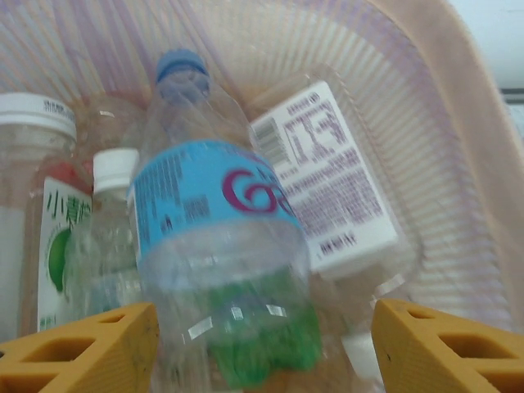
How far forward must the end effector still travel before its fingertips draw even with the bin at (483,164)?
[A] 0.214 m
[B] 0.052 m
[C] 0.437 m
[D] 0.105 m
B
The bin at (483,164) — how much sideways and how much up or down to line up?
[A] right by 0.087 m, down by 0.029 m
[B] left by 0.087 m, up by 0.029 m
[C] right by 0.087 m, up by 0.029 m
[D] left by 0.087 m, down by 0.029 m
C
